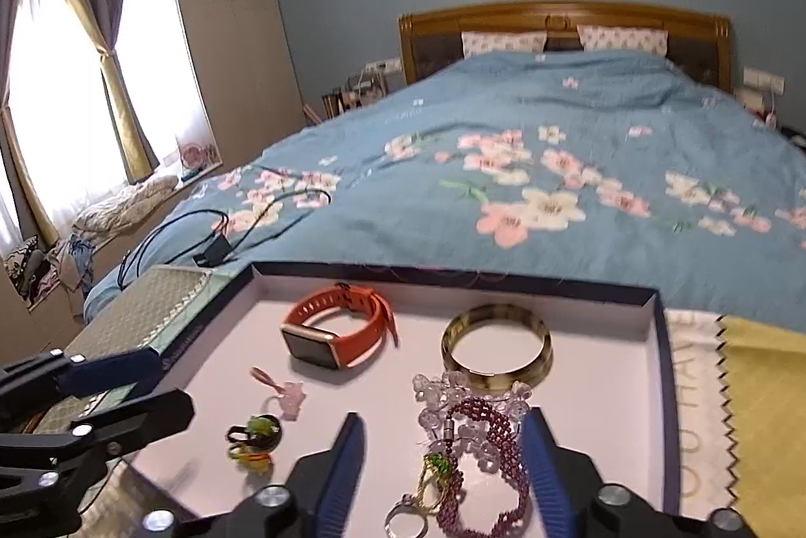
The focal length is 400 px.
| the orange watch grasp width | 6.8 cm |
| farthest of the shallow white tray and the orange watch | the orange watch |
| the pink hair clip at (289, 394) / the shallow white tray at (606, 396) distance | 17.3 cm |
